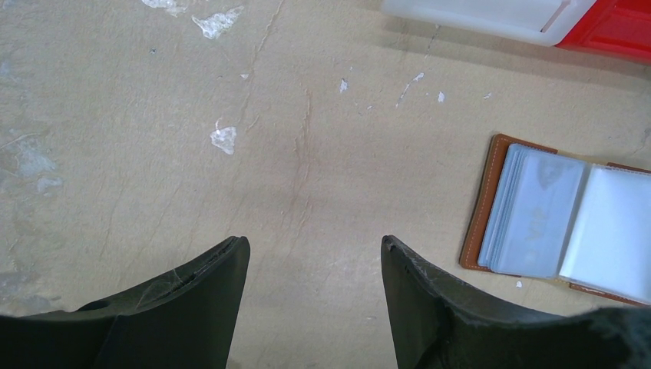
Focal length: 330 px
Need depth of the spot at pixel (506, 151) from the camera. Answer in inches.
9.5 in.
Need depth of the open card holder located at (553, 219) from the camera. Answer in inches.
9.8 in.
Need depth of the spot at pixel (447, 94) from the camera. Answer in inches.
9.2 in.
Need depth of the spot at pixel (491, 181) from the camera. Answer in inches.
9.5 in.
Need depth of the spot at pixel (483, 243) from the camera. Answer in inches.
9.7 in.
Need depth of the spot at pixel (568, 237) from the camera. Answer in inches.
10.1 in.
